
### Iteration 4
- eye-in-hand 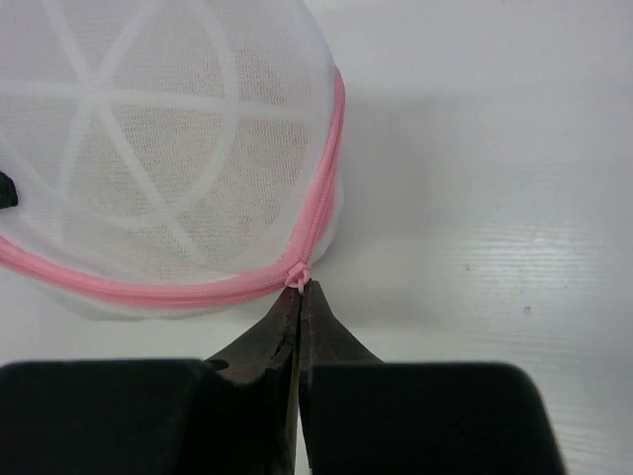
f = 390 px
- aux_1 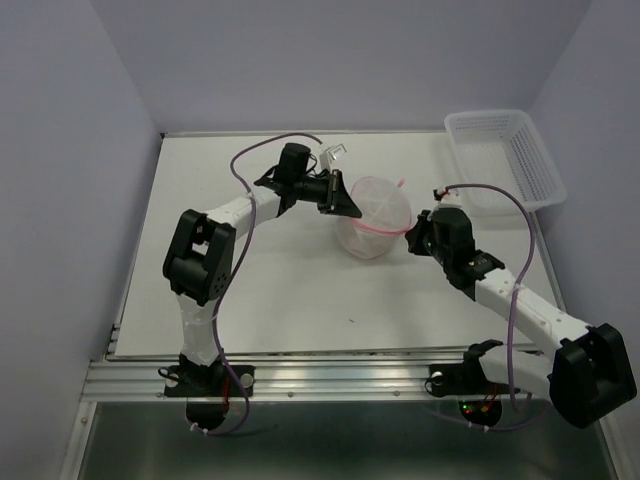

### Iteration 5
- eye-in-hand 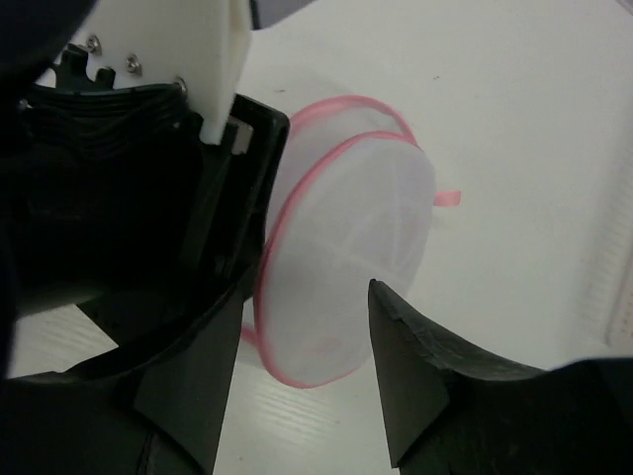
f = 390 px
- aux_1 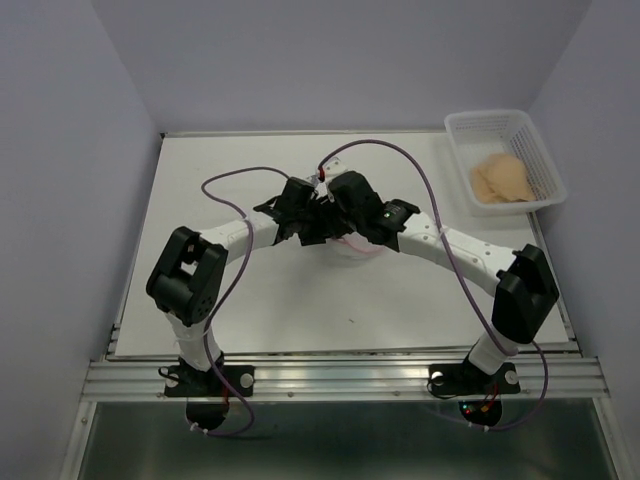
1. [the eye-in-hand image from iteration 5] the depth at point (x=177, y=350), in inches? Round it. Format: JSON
{"estimate_in": 3}
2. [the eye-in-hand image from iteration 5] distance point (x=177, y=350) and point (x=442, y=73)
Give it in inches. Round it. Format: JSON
{"estimate_in": 14}
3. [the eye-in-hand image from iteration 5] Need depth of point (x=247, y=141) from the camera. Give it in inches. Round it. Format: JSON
{"estimate_in": 5}
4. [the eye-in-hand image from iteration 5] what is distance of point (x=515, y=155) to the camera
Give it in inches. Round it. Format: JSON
{"estimate_in": 15}
